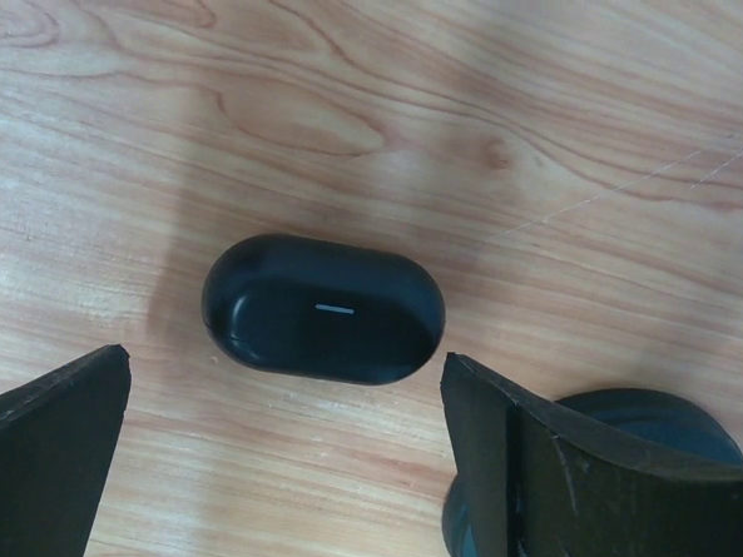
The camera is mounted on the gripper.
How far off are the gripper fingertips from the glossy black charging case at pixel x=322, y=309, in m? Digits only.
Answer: 0.021
